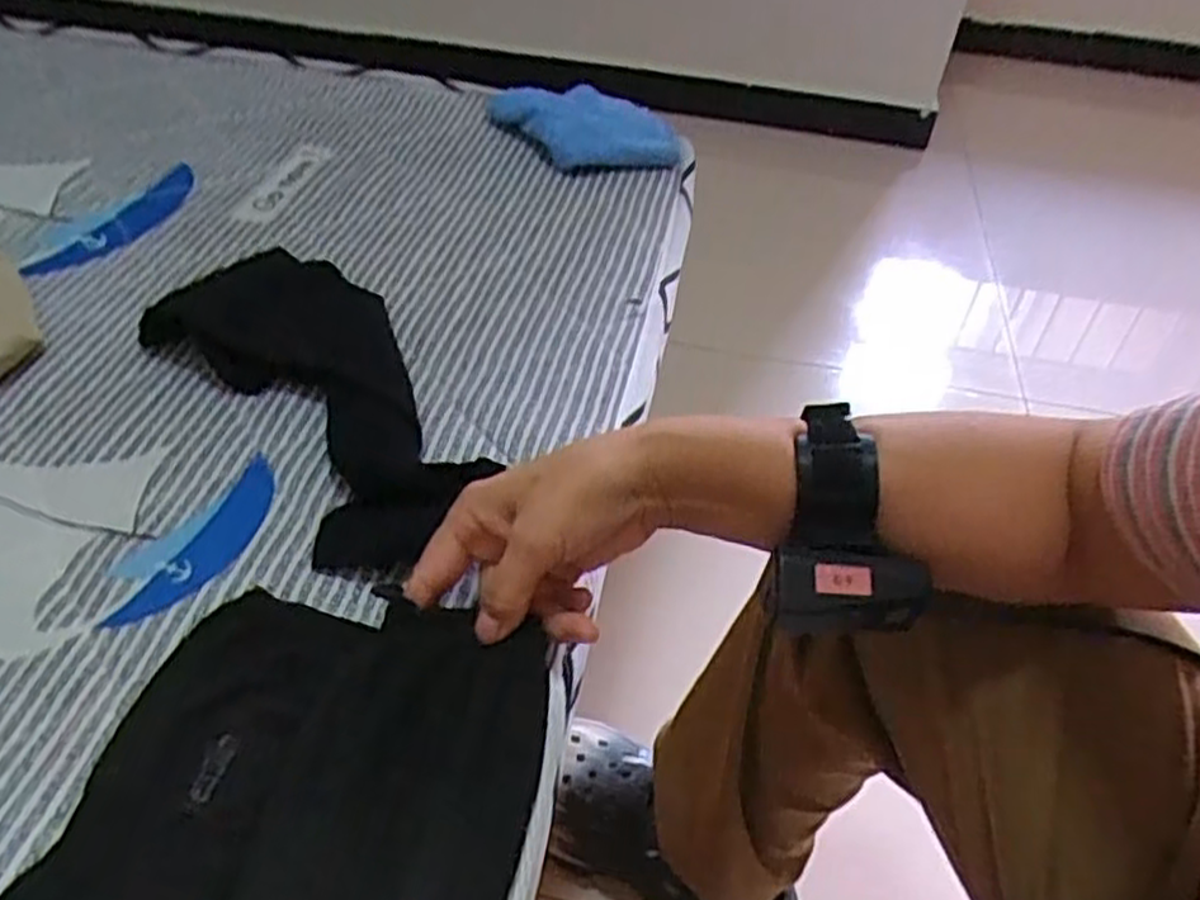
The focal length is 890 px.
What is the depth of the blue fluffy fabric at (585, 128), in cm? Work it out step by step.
Opposite edges: (495, 124), (666, 121)
Real size: about 14.6 cm
Apparent size = sqrt((666 - 495)^2 + (124 - 121)^2) = 171 px
Depth = focal length * real size / apparent size = 890 * 14.6 / 171 = 76.0 cm
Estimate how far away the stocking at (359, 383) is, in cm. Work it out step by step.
Opposite edges: (191, 281), (410, 568)
Real size: about 20.3 cm
Apparent size = sqrt((410 - 191)^2 + (568 - 281)^2) = 361 px
Depth = focal length * real size / apparent size = 890 * 20.3 / 361 = 50.0 cm
